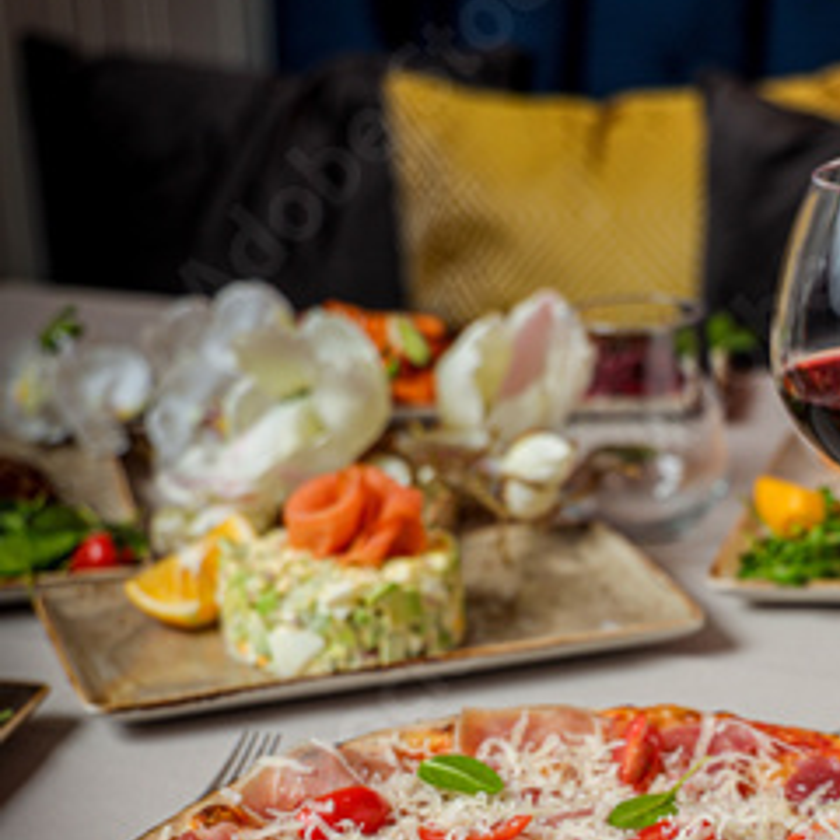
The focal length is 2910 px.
<question>Could you estimate how far the salad plate @ (498, 635) is from the camera (m)? Answer in a sentence.</question>
<answer>That's 1.25 m.</answer>
